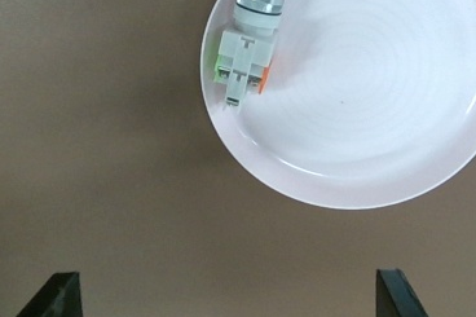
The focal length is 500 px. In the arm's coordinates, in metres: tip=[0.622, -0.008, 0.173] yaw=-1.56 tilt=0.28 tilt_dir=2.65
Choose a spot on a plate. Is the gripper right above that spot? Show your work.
Plate: at (386, 92)
Spot straight below the gripper: (279, 94)
Error right in the image: about 0.068 m
Error up in the image: about 0.004 m
Image right, in the arm's axes = (cos(yaw), sin(yaw)) = (cos(-1.56), sin(-1.56)) = (0.011, -1.000)
Image up, in the arm's axes = (-sin(yaw), cos(yaw)) = (1.000, 0.011)
Move = error right * image right + error up * image up = 0.068 * (0.011, -1.000) + 0.004 * (1.000, 0.011) = (0.005, -0.068) m
Target = tip + move = (0.622, -0.008) + (0.005, -0.068) = (0.627, -0.076) m
Length of the move = sqrt(0.005^2 + (-0.068)^2) = 0.068 m
Lined up (within 0.02 m)? 0.068 >= 0.02, so no
